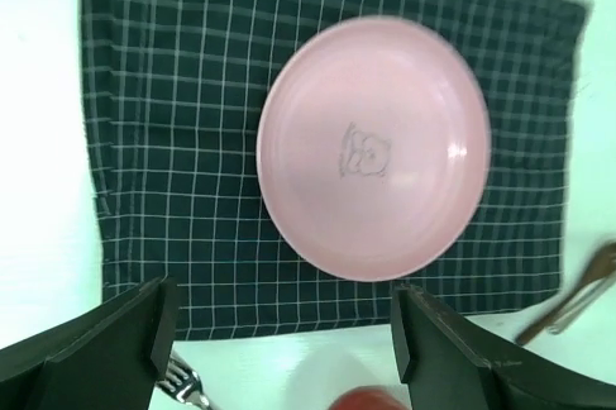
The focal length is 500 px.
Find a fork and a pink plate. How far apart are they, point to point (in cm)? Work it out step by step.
Fork: at (181, 384), depth ≈ 38.8 cm
Pink plate: at (372, 144), depth ≈ 40.2 cm
Offset across the image ≈ 24.2 cm
Depth offset = 40.2 − 38.8 = 1.4 cm
Total distance = √(offset across the image² + depth offset²) = √(24.2² + 1.4²) = 24.2 cm
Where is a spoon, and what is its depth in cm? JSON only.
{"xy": [609, 258], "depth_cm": 50.6}
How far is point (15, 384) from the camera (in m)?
0.074
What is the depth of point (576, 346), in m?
0.535
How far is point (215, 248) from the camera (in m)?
0.373
